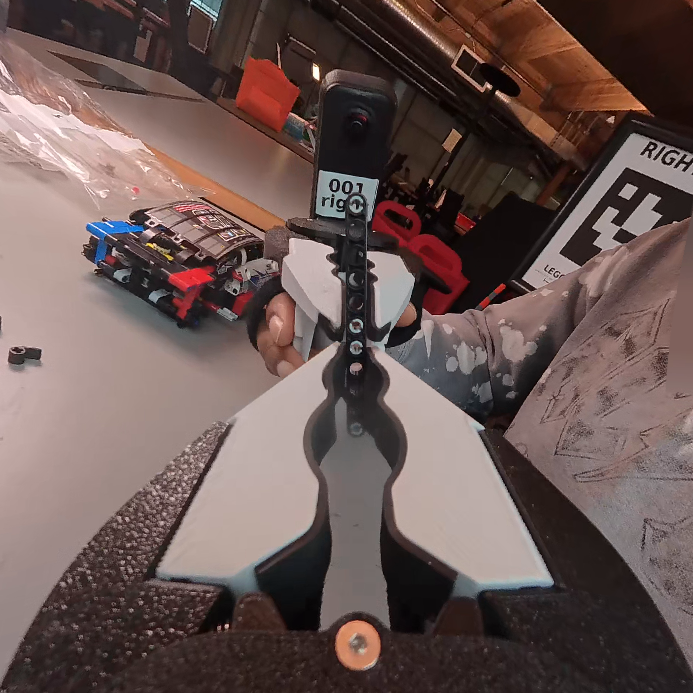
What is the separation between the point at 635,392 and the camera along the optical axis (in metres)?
0.259

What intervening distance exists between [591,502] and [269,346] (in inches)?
8.92

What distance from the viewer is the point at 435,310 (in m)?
1.139

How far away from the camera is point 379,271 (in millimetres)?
202

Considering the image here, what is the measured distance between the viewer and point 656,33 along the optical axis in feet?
11.020

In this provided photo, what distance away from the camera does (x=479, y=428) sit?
9.4 centimetres

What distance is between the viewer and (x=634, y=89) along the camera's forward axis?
3669 mm

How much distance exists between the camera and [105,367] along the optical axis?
0.268 m

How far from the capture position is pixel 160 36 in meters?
3.971

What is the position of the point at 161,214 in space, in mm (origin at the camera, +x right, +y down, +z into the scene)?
(-159, -111, 368)

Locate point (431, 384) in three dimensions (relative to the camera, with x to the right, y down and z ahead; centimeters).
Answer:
(8.8, 4.2, 39.4)

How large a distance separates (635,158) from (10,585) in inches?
33.35

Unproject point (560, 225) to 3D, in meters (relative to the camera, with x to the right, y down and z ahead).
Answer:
(0.377, -0.205, 0.707)

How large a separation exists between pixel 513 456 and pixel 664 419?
0.218m

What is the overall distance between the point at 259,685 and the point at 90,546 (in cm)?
4.1

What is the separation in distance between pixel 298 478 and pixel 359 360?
0.200ft

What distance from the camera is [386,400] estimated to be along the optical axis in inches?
4.07

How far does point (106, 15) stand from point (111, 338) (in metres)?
4.203
